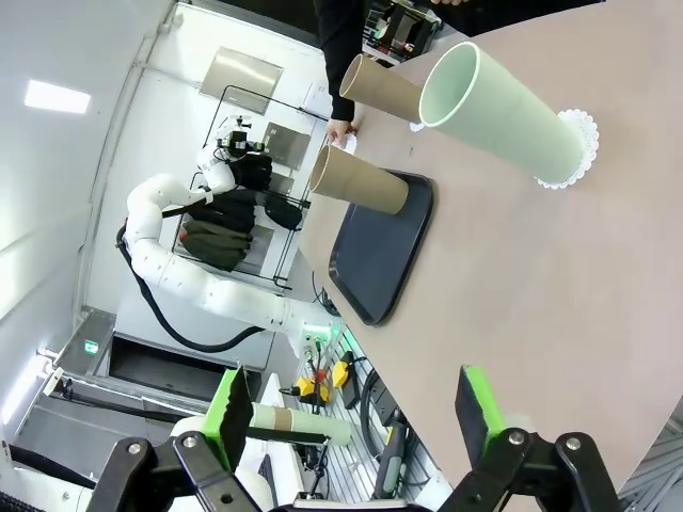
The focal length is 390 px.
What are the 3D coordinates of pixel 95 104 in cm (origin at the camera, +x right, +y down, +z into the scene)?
(-225.4, -148.1, 281.3)

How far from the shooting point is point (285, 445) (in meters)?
1.118

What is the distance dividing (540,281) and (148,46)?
4.553m

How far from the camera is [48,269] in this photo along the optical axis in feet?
9.375

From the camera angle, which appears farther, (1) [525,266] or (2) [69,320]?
(2) [69,320]

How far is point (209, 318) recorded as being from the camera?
14.630ft

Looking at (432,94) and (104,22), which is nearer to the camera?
(432,94)

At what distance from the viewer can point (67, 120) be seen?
239.9 centimetres

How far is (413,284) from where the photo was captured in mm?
571

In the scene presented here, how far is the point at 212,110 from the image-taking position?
3.916 m

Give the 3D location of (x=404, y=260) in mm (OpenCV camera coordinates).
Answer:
(99, -8, 607)

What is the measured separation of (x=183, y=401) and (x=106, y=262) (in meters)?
1.874

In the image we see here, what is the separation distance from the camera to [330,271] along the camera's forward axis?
87.7 cm

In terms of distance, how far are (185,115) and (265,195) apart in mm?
1310

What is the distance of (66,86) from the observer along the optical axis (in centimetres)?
217.6

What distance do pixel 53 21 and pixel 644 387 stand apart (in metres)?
3.005

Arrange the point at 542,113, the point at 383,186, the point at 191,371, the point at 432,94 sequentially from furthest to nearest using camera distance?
the point at 191,371
the point at 383,186
the point at 432,94
the point at 542,113
